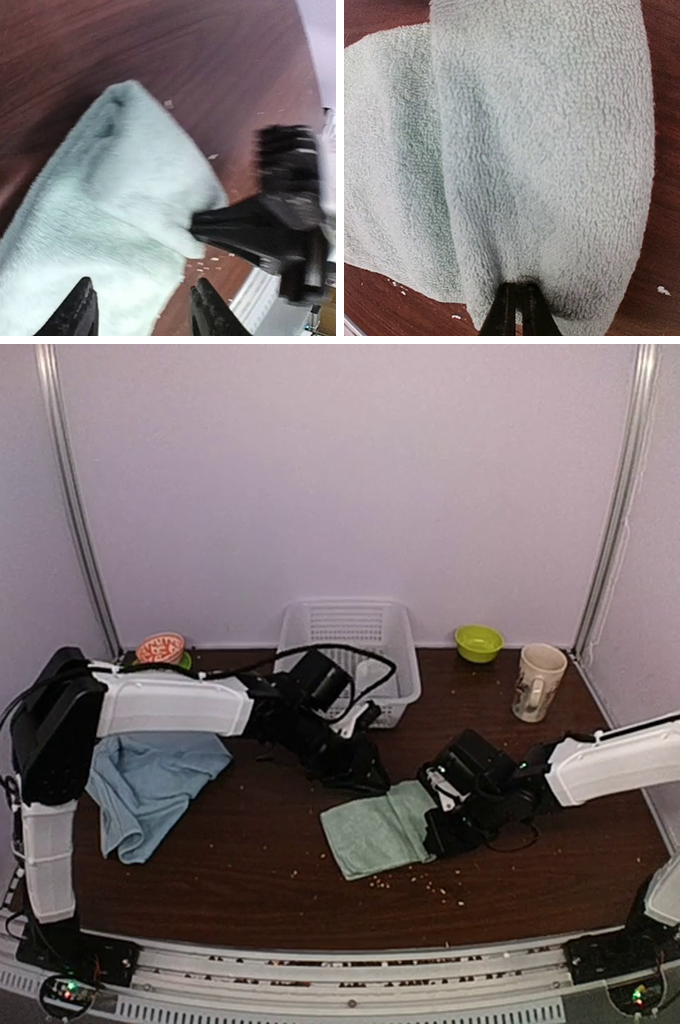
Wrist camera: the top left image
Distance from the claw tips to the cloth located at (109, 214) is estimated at 6.0 cm.
